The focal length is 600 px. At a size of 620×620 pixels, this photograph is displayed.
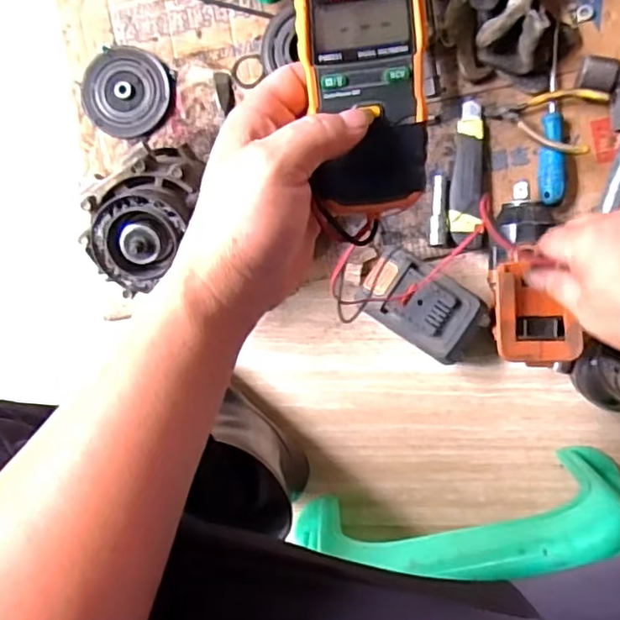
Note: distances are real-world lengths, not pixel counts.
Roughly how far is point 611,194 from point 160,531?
568 mm

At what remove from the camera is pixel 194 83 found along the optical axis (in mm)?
712

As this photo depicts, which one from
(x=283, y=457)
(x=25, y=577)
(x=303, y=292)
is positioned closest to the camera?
(x=25, y=577)

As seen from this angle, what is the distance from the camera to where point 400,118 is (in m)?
0.295

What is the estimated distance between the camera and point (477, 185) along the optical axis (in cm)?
64.9

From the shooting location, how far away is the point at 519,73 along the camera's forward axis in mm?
640

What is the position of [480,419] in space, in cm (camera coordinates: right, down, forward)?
(18.9, 12.2, 66.5)

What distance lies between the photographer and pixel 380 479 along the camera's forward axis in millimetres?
678

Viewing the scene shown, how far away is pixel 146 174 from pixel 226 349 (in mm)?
307

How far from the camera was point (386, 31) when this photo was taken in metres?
0.280

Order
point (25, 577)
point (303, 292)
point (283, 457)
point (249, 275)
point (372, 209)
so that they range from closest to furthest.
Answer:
point (25, 577)
point (249, 275)
point (372, 209)
point (283, 457)
point (303, 292)

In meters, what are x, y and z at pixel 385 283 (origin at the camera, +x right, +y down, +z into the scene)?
(0.075, -0.026, 0.596)

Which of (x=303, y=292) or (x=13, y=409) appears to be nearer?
(x=13, y=409)

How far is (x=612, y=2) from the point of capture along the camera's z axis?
0.651 meters

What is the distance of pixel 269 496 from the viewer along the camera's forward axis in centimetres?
58.7

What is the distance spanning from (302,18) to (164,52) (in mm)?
504

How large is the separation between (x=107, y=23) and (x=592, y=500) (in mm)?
740

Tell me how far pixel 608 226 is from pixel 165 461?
0.281 m

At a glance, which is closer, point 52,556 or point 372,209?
point 52,556

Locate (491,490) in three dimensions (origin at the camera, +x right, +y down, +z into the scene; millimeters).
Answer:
(198, 198, 655)

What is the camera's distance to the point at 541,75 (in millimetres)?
643

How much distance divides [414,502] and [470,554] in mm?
204

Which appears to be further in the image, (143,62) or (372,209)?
(143,62)
